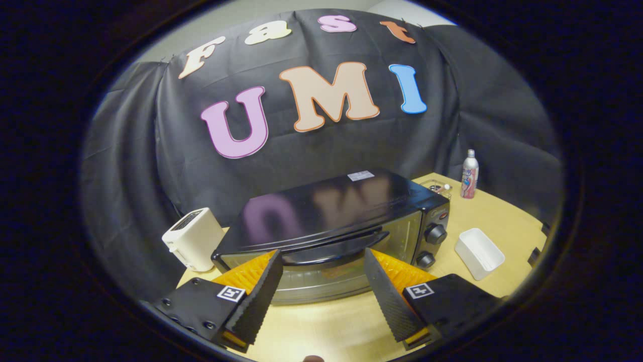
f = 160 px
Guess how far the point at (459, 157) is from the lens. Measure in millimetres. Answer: ~743 mm
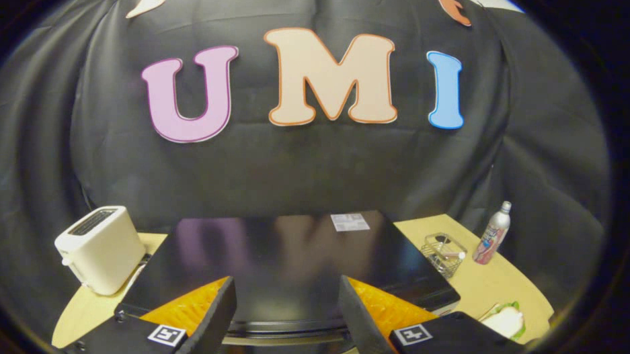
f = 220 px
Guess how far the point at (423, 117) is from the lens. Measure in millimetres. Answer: ~607 mm
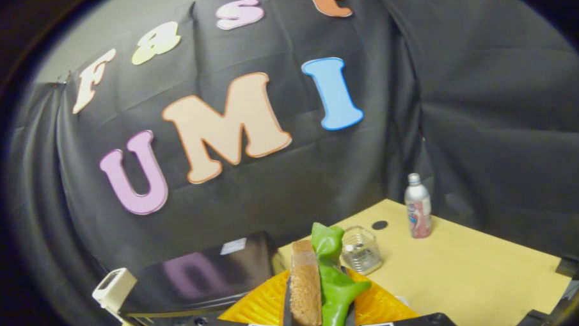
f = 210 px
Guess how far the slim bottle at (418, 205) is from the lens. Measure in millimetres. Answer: ~420 mm
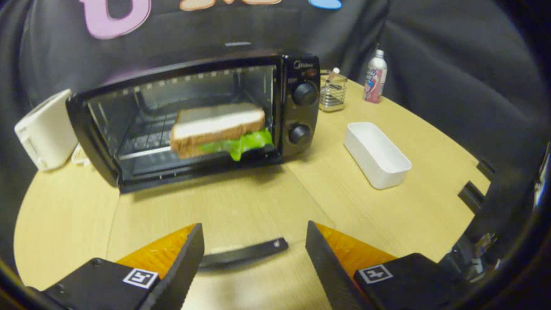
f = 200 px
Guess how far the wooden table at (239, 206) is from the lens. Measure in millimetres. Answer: ~270 mm
